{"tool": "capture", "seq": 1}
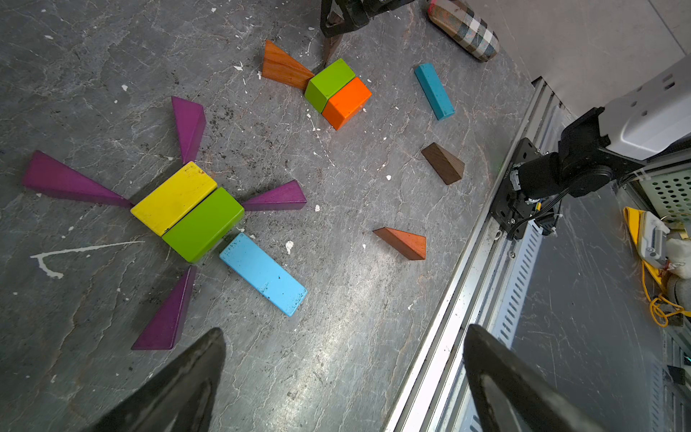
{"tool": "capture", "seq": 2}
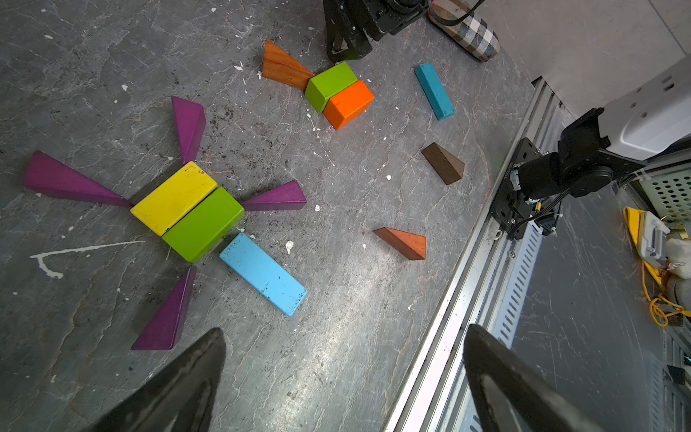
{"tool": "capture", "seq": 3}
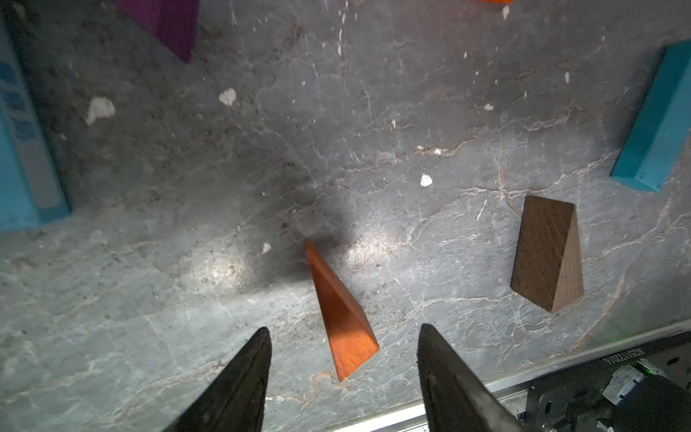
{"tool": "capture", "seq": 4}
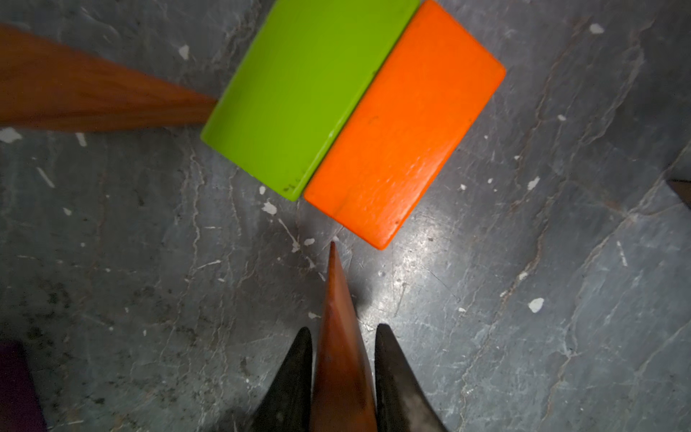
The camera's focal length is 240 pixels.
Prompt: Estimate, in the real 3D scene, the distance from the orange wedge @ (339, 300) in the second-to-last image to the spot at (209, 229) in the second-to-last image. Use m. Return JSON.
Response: {"estimate_m": 0.072}

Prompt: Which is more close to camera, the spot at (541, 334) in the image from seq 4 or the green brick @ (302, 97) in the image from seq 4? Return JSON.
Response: {"estimate": "green brick @ (302, 97) in the image from seq 4"}

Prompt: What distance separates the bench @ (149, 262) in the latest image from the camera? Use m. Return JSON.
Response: {"estimate_m": 0.096}

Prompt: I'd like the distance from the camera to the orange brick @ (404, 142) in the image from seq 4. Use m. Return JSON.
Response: {"estimate_m": 0.066}

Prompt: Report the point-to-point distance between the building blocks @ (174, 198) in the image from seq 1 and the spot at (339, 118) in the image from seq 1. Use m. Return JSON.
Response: {"estimate_m": 0.191}

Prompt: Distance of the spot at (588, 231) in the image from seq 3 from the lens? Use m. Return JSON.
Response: {"estimate_m": 0.182}

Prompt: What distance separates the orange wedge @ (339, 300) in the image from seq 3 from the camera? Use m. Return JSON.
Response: {"estimate_m": 0.112}

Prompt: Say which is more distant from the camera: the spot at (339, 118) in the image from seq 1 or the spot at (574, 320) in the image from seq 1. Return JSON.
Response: {"estimate": "spot at (574, 320) in the image from seq 1"}

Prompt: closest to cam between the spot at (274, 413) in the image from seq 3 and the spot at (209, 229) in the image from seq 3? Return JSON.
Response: {"estimate": "spot at (209, 229) in the image from seq 3"}

